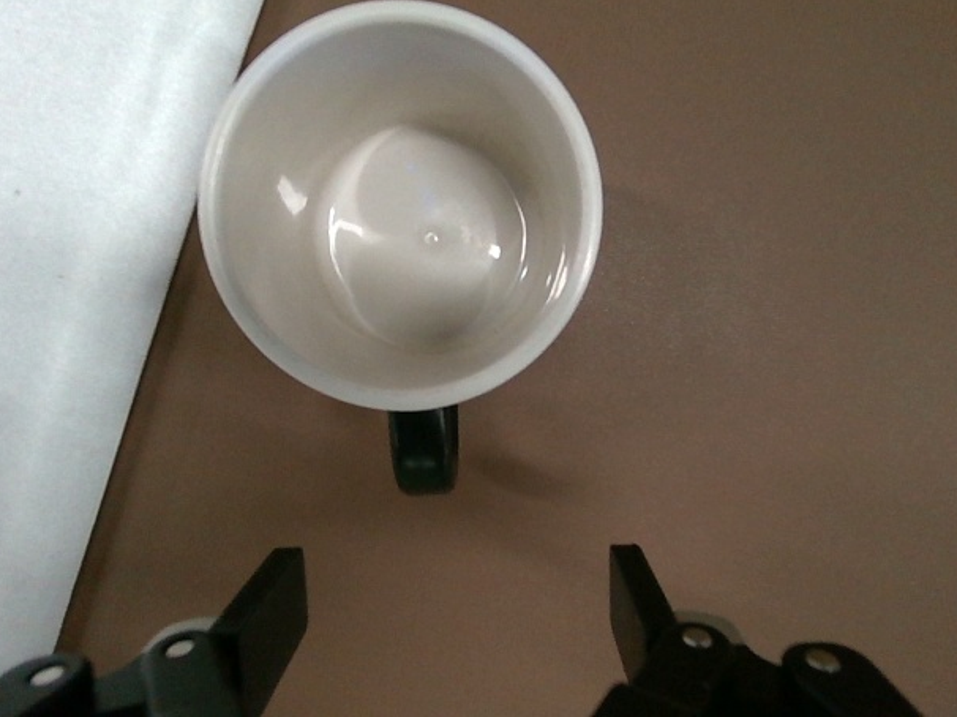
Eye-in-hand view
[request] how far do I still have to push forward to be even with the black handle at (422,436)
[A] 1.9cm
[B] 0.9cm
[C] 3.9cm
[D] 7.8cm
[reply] A
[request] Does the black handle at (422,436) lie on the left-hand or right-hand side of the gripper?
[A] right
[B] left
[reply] B
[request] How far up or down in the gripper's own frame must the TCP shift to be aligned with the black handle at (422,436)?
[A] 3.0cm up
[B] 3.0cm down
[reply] A
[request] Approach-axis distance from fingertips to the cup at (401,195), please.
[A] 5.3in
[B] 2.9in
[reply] B
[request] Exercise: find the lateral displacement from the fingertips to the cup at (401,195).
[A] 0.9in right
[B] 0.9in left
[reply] B
